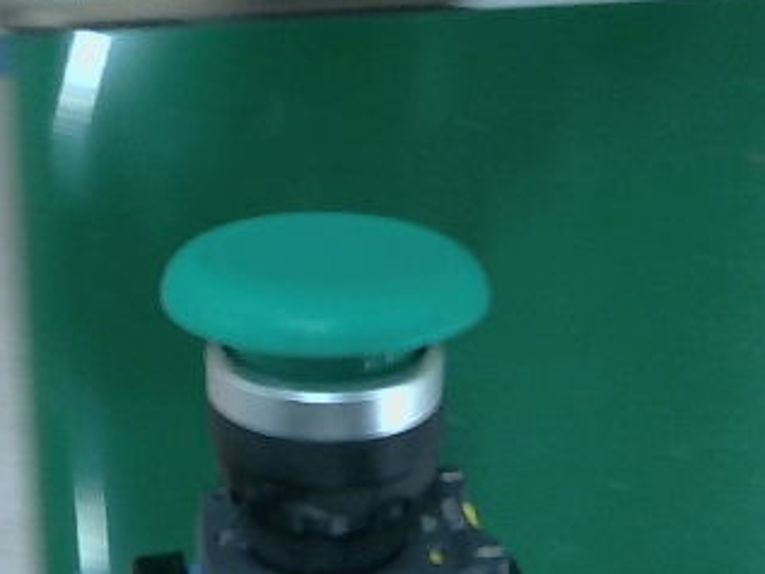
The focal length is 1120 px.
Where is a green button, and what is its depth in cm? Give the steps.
Location: (288, 288)
Edges: (162, 285), (486, 285)
Size in pixels = 486 - 162 = 324 px
Real size ≈ 4.3 cm
Distance from the camera = focal length * real size / size in pixels = 1120 * 4.3 / 324 = 14.9 cm
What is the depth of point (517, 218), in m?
0.203
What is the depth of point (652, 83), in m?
0.199
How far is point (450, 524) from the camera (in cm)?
15.0
